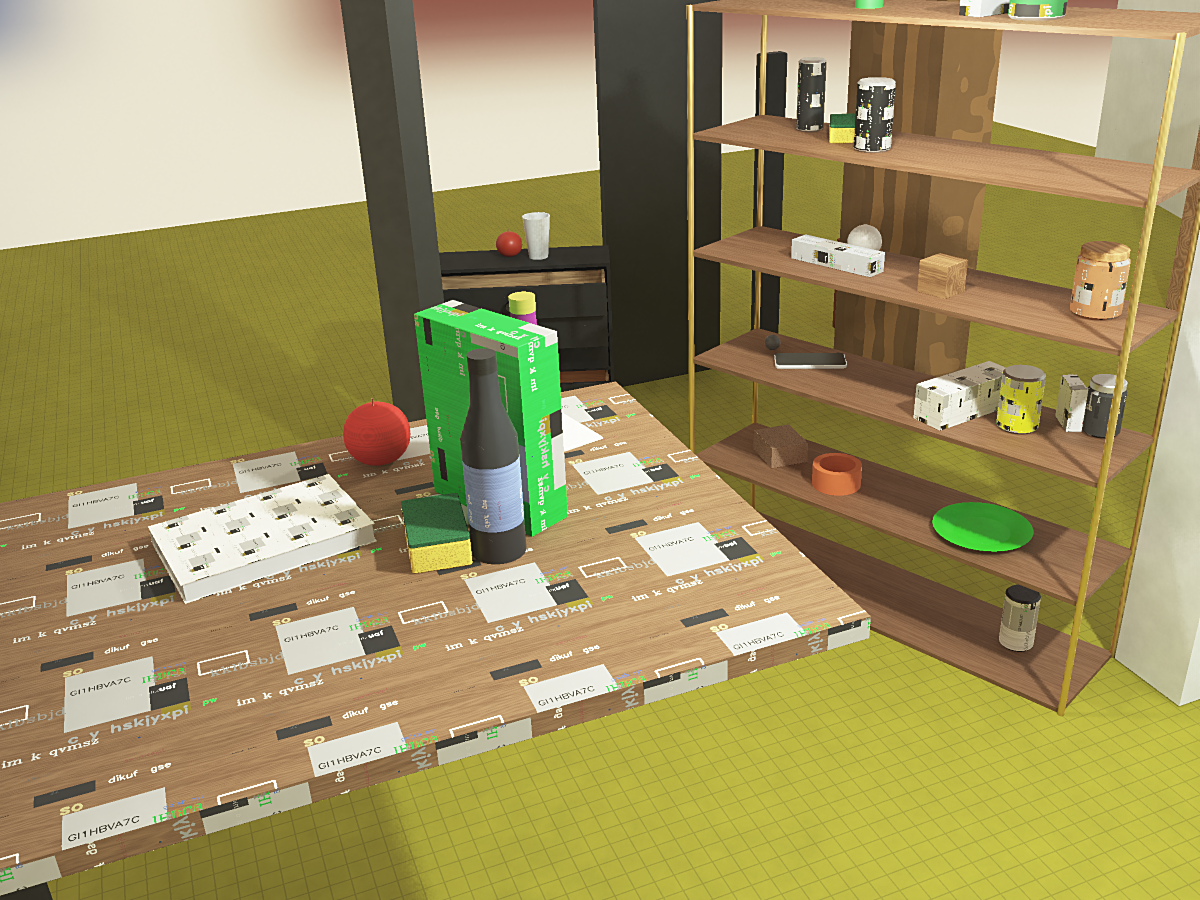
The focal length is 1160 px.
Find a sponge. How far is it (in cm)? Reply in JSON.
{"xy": [436, 533], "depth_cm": 123.0}
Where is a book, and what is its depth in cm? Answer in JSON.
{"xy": [259, 536], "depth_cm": 126.8}
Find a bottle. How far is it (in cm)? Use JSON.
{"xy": [491, 467], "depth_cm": 118.9}
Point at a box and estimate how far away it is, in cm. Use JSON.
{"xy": [519, 398], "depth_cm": 121.5}
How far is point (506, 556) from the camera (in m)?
1.239
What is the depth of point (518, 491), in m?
1.222
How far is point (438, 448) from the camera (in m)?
1.353
